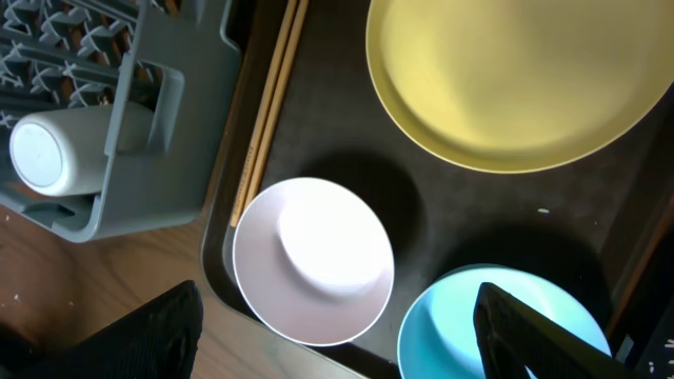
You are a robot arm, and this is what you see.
Query: distance camera the small white cup located at x=57, y=140
[a] 22 centimeters
[b] 155 centimeters
[c] 81 centimeters
[d] 42 centimeters
Result: a
Query: How should I move, left or right, to get my gripper in line with the small white cup located at x=57, y=140?
[a] right
[b] left
Result: b
Query: For the next grasp on the brown serving tray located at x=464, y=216, shift left or shift right?
[a] right
[b] left
Result: a
